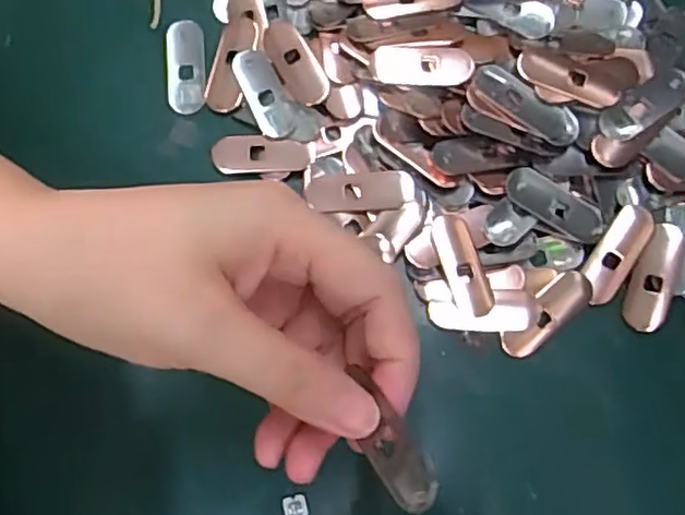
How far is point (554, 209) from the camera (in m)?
0.319
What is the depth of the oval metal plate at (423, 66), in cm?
33.0
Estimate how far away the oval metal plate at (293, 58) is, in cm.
33.9
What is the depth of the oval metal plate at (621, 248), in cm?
31.9
